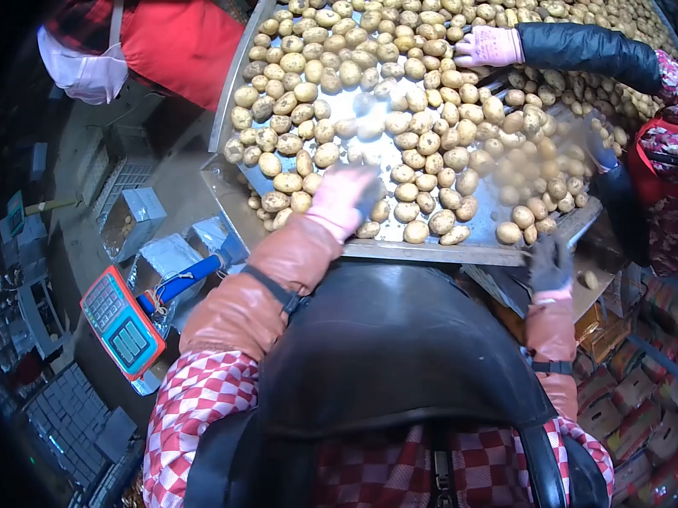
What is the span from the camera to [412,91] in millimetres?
429

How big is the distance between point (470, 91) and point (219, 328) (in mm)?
582

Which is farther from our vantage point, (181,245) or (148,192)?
(148,192)

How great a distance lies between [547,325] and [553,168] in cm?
35.2

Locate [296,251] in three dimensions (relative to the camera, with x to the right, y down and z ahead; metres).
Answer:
(-0.061, -0.004, 0.372)

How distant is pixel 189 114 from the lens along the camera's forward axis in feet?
4.574

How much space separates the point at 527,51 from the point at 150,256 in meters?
1.306

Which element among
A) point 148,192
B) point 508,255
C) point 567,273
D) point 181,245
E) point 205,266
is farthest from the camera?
point 148,192

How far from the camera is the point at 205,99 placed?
623 mm

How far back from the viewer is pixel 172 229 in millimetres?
1615

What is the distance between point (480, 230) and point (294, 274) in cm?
41.3

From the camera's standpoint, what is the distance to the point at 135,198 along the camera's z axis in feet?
4.102

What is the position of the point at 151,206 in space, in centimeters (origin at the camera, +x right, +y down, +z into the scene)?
(-125.6, -30.3, 137.8)

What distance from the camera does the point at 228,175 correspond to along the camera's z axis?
0.776m

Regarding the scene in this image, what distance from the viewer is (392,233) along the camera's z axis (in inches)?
21.31

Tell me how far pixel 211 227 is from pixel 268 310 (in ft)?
3.324

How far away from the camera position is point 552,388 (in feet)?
0.870

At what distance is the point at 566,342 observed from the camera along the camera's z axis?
288 mm

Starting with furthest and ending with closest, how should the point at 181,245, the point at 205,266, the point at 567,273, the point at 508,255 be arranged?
the point at 181,245, the point at 205,266, the point at 508,255, the point at 567,273

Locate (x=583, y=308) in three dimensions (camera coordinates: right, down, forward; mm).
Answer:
(721, 169, 508)

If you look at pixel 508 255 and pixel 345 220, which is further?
pixel 508 255

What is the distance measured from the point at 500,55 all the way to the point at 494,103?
0.354ft

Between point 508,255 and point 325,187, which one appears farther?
point 508,255
